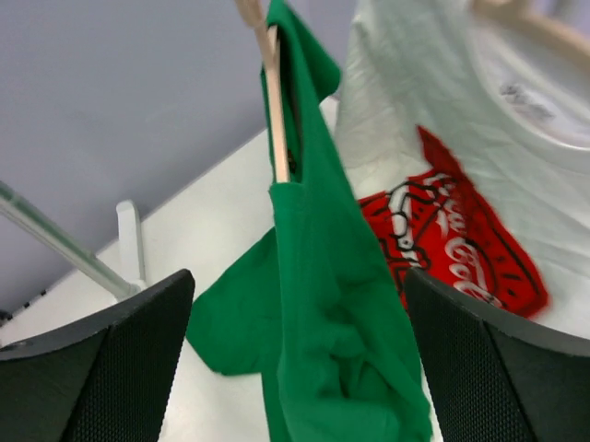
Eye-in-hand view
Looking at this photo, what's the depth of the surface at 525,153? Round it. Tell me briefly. The depth of the surface at 525,153 is 30 cm.
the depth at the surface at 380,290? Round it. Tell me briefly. The estimated depth of the surface at 380,290 from the camera is 44 cm.
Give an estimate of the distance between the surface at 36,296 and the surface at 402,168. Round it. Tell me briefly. Measured point to point, the surface at 36,296 and the surface at 402,168 are 65 cm apart.
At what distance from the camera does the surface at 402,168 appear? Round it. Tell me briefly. In camera coordinates, the surface at 402,168 has a depth of 55 cm.
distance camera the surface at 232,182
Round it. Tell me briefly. The distance between the lens and the surface at 232,182 is 64 cm.
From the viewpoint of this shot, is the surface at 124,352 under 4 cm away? No
